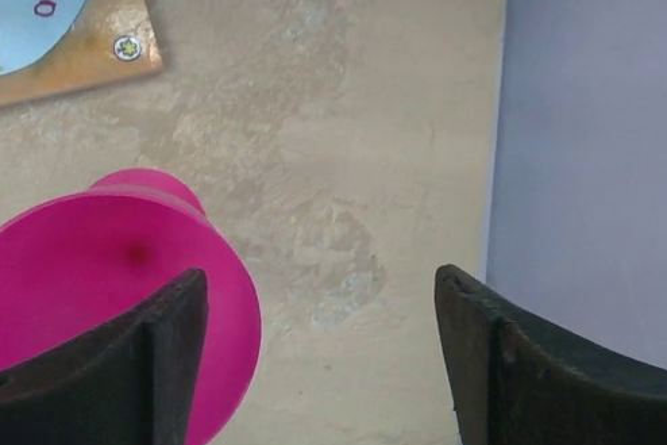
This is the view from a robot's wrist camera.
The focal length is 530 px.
Input: If you had to nudge the book near (14, 3) into the gripper's reach, which direction, left or right, in the camera frame would you nudge it?
Output: right
Input: If you cut the picture in two and binned the half with the book near (14, 3), which half, right or left, did you bin?
Output: left
